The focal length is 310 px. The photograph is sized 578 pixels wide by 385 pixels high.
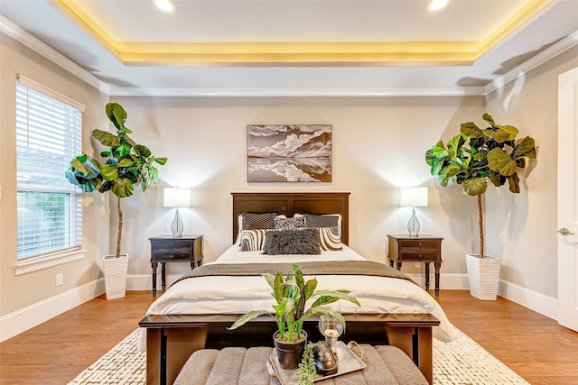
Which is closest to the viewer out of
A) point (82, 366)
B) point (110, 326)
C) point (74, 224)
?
point (82, 366)

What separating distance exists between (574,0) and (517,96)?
1.44 metres

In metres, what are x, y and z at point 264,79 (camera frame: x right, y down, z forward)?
(-0.31, -1.41, 3.85)

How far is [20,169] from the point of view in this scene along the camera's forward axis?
288 cm

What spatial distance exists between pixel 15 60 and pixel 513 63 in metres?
5.08

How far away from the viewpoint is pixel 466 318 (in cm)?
316

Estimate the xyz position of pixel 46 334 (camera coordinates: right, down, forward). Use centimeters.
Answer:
(-219, 128, 278)

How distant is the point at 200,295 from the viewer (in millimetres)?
1997

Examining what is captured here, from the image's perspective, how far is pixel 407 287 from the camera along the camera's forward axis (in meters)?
2.11

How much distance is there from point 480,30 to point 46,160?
4.73 meters

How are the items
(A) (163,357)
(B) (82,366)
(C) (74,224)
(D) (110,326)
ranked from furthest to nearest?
(C) (74,224) → (D) (110,326) → (B) (82,366) → (A) (163,357)

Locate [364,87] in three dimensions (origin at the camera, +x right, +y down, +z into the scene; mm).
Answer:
(1011, -1404, 4129)

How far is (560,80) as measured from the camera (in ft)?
9.74

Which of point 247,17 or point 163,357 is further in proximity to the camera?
point 247,17

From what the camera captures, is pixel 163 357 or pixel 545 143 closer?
pixel 163 357

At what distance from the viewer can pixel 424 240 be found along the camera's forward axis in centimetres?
384

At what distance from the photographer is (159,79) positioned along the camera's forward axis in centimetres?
386

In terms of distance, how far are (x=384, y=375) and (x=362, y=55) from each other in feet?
10.8

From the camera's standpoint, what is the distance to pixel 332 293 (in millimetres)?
1518

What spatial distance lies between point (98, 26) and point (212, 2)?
4.35 ft

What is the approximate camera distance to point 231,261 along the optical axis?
2918mm

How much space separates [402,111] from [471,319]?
8.86 feet

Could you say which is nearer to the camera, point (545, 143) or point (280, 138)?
point (545, 143)
